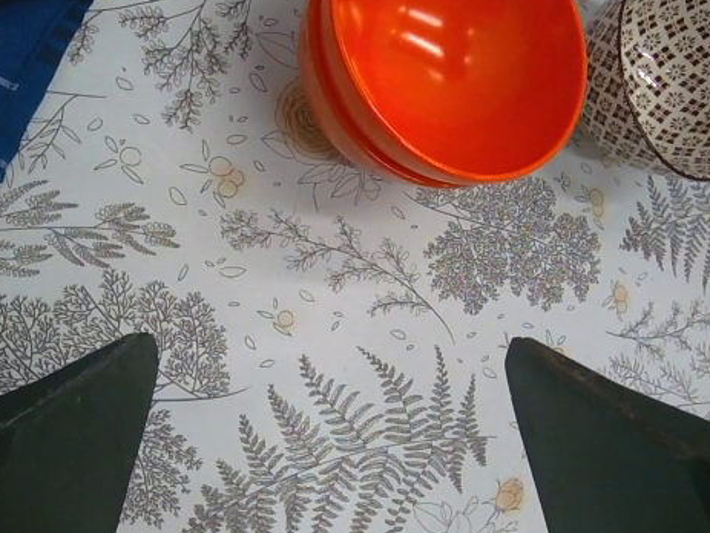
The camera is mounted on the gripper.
Question: What distance separates the point at (477, 296) from the camera (centimetres)? Number only.
Answer: 31.5

Question: What's the 3D distance the point at (474, 13) to the point at (652, 86) (centimetres)? Number only.
Answer: 16.4

Question: Which one is farther, camera-wise: the point at (667, 17) or the point at (293, 62)?
Answer: point at (667, 17)

Question: Checking: how far is the point at (174, 386) from the point at (477, 296) (centimetres)? Number only.
Answer: 15.9

